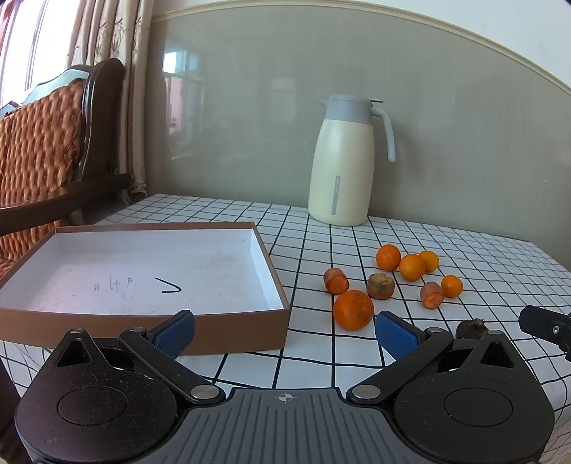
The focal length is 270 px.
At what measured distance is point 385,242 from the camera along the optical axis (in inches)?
19.92

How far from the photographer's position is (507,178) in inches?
23.18

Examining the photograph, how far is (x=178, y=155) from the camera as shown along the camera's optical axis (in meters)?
0.71

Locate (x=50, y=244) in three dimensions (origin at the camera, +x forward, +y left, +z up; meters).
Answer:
(0.305, 0.359, -0.013)

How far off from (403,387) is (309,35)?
0.74m

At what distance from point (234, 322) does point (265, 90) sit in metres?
0.60

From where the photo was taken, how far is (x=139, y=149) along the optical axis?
685 mm

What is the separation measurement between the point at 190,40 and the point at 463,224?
919 mm

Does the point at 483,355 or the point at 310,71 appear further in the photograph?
the point at 310,71

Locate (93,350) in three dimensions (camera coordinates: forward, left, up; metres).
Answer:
(0.066, 0.062, -0.037)

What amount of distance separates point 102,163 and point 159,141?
0.18 metres

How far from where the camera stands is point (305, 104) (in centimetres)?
62.5

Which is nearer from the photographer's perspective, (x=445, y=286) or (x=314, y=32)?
(x=445, y=286)

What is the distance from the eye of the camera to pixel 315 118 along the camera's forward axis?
0.63 metres

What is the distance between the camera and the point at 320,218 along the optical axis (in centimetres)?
57.6

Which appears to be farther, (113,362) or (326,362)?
(326,362)

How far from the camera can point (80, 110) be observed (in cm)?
50.9

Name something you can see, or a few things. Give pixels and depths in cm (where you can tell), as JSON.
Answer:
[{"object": "orange woven cushion", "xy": [33, 155]}, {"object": "cream thermos jug", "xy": [343, 162], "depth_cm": 52.3}]
